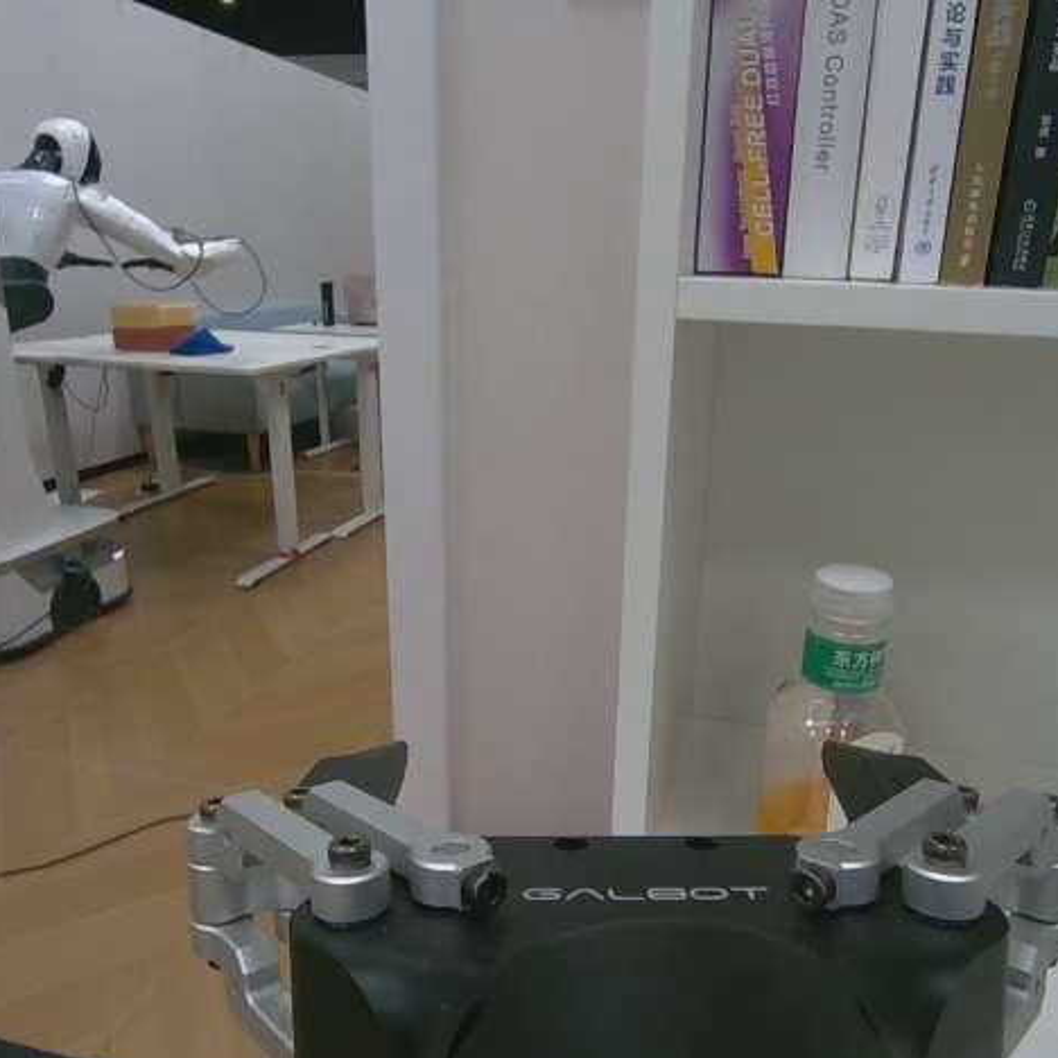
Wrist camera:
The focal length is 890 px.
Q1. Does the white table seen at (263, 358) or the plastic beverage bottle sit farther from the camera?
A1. My answer is the white table.

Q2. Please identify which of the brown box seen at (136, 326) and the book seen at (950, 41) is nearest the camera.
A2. The book sits closer.

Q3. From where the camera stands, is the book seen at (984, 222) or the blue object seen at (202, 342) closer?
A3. I'd say the book.

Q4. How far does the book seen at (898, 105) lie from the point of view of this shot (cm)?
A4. The camera is 39.5 cm from the book seen at (898, 105).

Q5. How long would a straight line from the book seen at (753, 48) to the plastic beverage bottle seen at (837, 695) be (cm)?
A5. The distance is about 31.3 cm.

